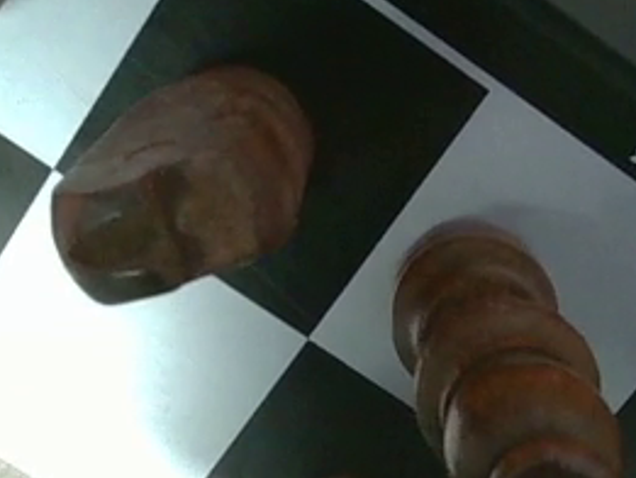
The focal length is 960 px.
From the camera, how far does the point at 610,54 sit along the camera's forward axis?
3.63 inches

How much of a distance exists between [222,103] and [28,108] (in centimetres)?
3.2

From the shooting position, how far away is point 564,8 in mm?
92

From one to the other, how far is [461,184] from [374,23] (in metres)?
0.018

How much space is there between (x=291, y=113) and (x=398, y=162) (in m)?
0.016

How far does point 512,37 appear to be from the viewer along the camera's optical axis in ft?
0.303

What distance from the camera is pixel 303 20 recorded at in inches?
3.66

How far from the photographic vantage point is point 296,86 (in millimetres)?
95

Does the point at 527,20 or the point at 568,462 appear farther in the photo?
the point at 527,20

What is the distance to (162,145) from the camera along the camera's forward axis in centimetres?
6.5

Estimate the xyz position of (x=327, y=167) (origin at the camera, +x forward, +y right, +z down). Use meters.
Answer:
(0.096, 0.001, -0.007)

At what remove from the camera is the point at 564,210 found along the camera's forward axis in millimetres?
96

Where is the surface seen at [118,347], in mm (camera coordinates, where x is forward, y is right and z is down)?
(102, -21, 12)

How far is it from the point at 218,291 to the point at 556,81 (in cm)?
4.0

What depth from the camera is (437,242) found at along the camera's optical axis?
0.095 metres

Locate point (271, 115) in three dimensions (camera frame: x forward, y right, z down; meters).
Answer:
(0.077, -0.004, -0.010)

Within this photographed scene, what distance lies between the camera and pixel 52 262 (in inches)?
3.94

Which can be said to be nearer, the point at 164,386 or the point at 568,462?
the point at 568,462
